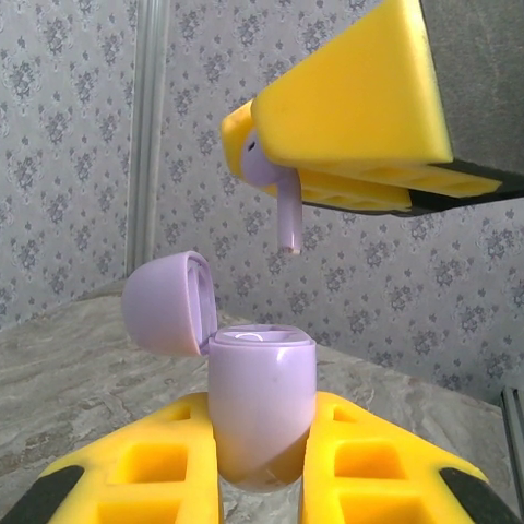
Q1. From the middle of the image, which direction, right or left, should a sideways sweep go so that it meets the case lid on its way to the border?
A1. left

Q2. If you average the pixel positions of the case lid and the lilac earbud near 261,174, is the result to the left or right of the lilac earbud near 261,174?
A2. left

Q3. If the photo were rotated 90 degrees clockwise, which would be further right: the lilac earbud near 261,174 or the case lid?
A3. the lilac earbud

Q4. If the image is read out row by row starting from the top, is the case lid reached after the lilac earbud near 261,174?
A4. yes

